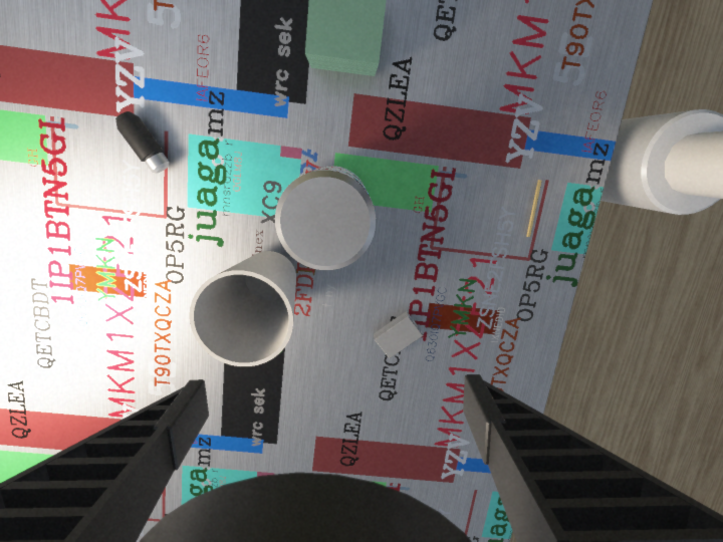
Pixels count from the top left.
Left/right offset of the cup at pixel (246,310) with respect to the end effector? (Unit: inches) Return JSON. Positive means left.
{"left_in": 3.7}
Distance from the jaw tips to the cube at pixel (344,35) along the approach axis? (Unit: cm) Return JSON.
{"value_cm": 21.8}
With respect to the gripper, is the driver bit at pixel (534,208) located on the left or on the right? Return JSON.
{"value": "right"}
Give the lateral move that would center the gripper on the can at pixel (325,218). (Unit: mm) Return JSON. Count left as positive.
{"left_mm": 14}
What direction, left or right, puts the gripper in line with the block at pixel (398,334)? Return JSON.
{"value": "right"}
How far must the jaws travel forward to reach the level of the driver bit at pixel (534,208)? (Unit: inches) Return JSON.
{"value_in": 10.8}
